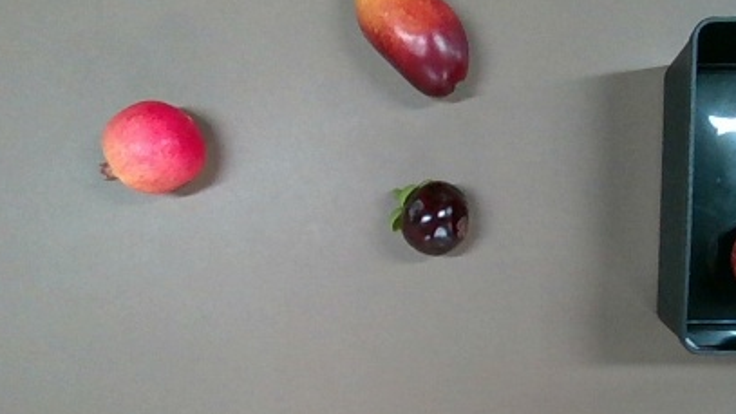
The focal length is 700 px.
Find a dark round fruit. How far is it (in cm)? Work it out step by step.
Position in the image: (431, 217)
Edge pixels: (430, 181), (430, 254)
Span in the image = 254 - 181 = 73 px
Real span: about 5.9 cm
Distance = focal length * real span / span in the image = 700 * 5.9 / 73 = 56.6 cm
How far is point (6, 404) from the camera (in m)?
0.66
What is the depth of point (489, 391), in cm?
63.7
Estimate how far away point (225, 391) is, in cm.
65.1
